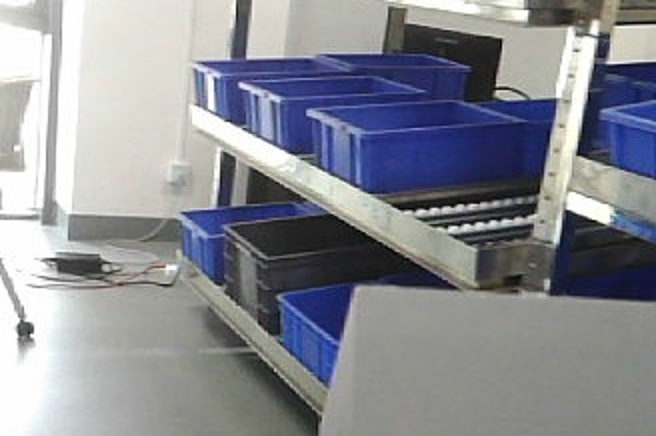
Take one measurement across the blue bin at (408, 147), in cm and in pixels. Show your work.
Actual size ≈ 51.6 cm
Opposite edges: (317, 153), (518, 140)
Size in pixels = √((518 − 317)² + (153 − 140)²) = 201 px
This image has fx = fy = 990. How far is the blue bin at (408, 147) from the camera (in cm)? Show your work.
Depth = focal length × actual size / size in pixels = 990 × 51.6 / 201 = 254.1 cm
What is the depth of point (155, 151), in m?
4.32
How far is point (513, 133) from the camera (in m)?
2.52
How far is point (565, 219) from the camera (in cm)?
193.1
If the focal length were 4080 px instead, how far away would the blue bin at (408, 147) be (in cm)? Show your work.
Depth = focal length × actual size / size in pixels = 4080 × 51.6 / 201 = 1047.4 cm
